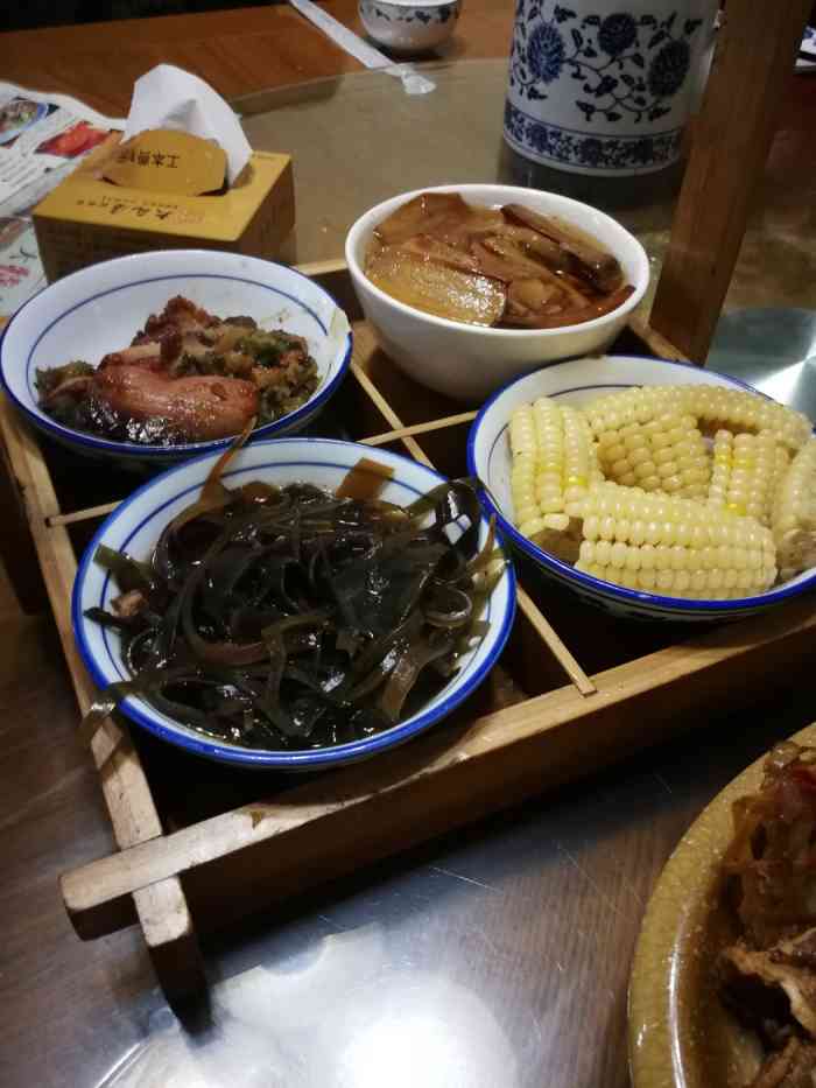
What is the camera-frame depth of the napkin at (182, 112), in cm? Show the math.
Edges: (131, 95), (252, 150)
Real size parallel to the image plane ≈ 8.0 cm
Apparent size = √((252 − 131)² + (150 − 95)²) = 133 px
Focal length ≈ 850 px
Depth = focal length × real size ÷ apparent size = 850 × 8.0 ÷ 133 = 51.1 cm
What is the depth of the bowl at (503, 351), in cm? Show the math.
Edges: (350, 280), (650, 280)
Real size parallel to the image plane ≈ 15.7 cm
Apparent size = 650 − 350 = 300 px
Depth = focal length × real size ÷ apparent size = 850 × 15.7 ÷ 300 = 44.5 cm
